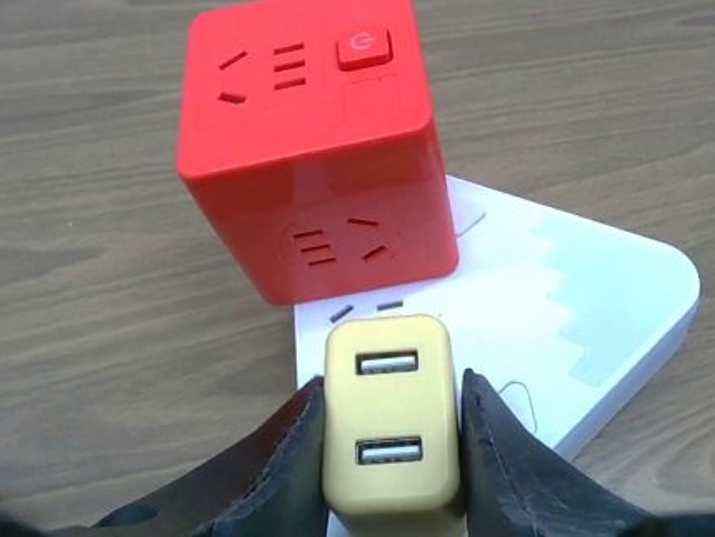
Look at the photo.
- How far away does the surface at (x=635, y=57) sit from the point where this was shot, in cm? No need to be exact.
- Roughly 28 cm.
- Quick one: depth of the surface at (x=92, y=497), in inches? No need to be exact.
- The depth is 7 in.
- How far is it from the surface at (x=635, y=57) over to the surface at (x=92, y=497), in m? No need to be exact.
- Roughly 0.26 m in a straight line.
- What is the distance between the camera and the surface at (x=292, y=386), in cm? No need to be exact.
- Its depth is about 20 cm.
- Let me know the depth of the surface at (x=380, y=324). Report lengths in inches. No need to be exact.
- I'd say 5 in.
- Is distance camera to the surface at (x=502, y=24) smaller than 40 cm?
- yep
